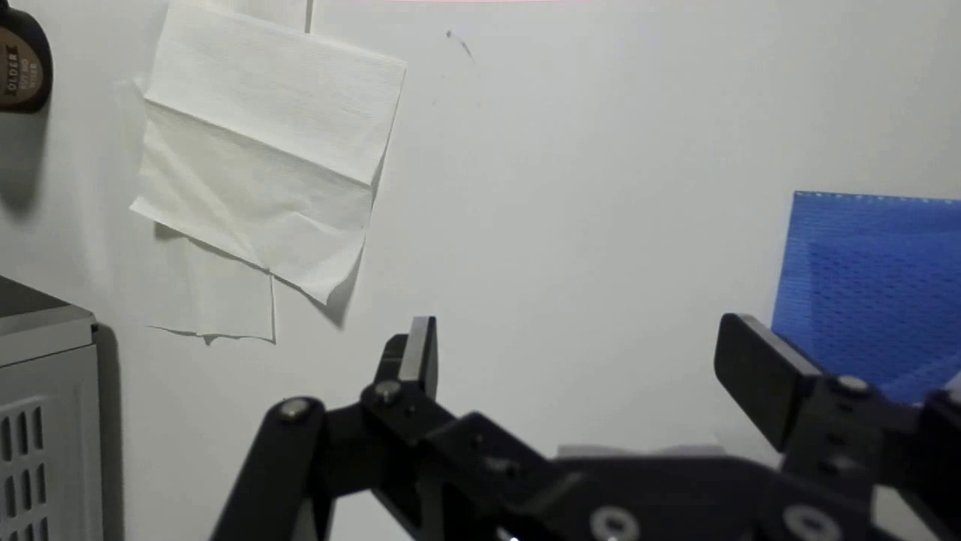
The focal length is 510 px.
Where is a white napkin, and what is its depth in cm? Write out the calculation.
Pixel: (272, 100)
Edges: (229, 252), (292, 31)
Size in pixels = √((292 − 229)² + (252 − 31)²) = 230 px
True size ≈ 15.9 cm
Depth = focal length × true size / size in pixels = 510 × 15.9 / 230 = 35.3 cm
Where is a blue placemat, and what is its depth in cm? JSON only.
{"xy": [869, 290], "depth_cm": 21.1}
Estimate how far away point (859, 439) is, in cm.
9.1
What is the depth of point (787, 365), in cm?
12.2
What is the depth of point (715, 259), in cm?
23.7
